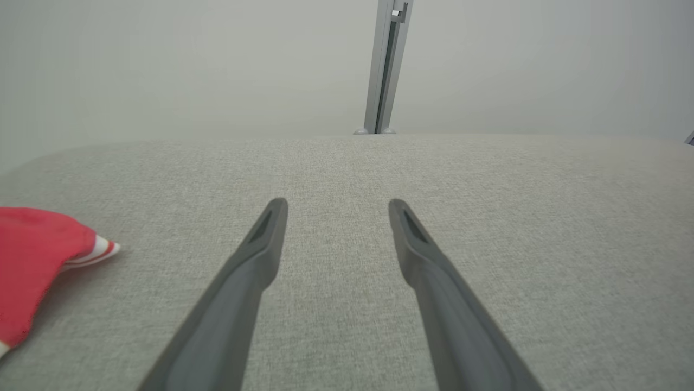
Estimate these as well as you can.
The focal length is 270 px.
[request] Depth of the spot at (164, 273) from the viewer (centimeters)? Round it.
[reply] Around 16 cm.
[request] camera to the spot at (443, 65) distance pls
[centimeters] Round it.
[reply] I'd estimate 58 cm.
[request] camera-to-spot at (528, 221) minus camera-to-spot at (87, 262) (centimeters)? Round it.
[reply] 6 cm behind.
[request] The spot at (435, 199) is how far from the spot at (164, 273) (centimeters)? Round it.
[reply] About 21 cm apart.
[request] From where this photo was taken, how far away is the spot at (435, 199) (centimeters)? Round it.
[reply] Around 23 cm.
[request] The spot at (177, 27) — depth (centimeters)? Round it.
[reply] Estimated at 46 cm.
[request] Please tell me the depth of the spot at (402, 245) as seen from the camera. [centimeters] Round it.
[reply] Roughly 9 cm from the viewpoint.
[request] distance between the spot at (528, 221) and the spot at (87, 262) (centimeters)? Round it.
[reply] About 31 cm.
